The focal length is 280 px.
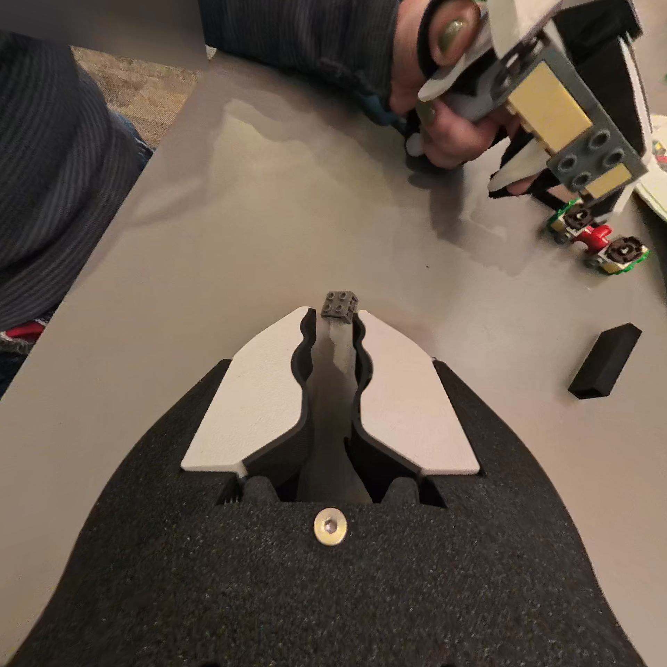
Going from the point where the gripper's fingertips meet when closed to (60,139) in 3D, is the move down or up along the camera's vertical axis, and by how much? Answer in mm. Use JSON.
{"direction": "up", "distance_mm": 108}

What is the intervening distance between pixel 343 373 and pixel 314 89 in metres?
0.237

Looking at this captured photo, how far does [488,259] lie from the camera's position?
183 millimetres

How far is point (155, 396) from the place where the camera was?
0.465 feet

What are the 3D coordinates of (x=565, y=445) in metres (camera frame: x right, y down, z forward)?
(0.121, 0.059, 0.146)

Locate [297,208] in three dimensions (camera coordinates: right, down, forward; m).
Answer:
(-0.024, -0.083, 0.188)

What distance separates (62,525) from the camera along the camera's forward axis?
0.396 ft

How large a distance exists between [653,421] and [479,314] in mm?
106

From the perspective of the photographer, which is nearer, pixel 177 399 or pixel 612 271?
pixel 177 399

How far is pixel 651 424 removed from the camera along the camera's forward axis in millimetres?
153

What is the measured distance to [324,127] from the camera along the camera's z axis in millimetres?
215

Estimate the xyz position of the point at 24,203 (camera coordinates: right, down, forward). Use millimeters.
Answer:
(-172, -72, 155)

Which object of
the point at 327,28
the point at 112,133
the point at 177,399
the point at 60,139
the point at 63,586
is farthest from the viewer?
the point at 112,133

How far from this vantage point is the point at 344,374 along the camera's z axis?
152 millimetres

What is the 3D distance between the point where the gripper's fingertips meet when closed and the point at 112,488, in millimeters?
105

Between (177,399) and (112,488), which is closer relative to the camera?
(112,488)

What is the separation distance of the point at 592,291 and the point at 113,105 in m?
1.675

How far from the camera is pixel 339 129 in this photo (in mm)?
216

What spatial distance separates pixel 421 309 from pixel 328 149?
0.141 m

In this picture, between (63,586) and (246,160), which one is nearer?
(63,586)

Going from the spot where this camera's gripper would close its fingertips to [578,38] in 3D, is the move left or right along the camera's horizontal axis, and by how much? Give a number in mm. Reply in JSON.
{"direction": "right", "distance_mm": 113}

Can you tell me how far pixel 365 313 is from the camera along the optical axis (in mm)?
120

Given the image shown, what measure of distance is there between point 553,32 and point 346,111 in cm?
17.5

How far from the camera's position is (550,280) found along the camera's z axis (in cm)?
18.1

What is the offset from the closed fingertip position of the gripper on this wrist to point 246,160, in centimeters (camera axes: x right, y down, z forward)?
(-6.2, -11.4, 5.6)

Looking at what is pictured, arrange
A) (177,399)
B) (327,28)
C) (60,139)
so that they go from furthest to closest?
(327,28), (60,139), (177,399)

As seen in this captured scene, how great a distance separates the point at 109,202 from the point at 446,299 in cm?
24.0
